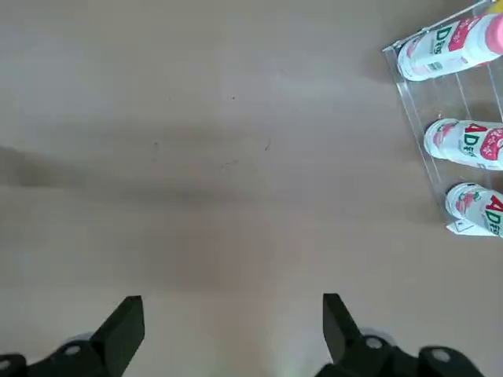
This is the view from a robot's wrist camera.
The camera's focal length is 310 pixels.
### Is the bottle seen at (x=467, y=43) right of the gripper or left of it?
right

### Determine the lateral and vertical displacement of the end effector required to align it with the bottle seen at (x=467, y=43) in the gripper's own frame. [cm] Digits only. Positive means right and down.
[24.6, -19.5]

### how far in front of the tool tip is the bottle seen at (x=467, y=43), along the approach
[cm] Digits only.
20.4

